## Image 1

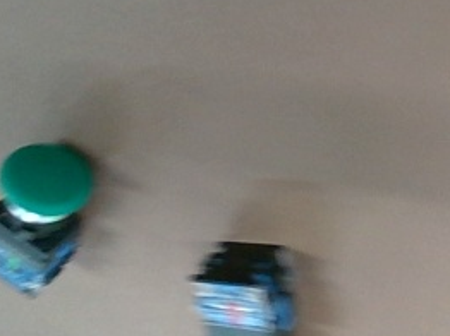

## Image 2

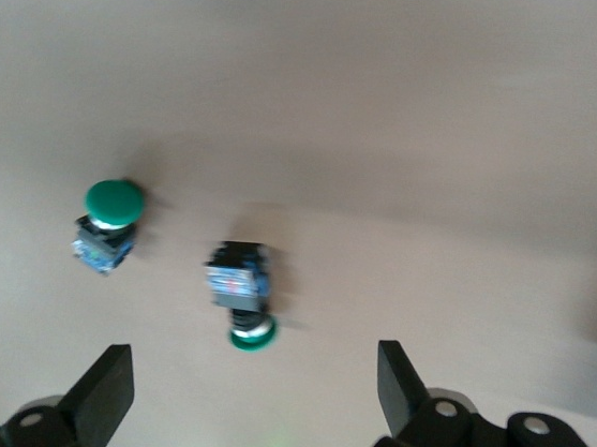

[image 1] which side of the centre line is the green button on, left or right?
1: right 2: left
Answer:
2
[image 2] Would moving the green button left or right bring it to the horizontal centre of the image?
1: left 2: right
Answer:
2
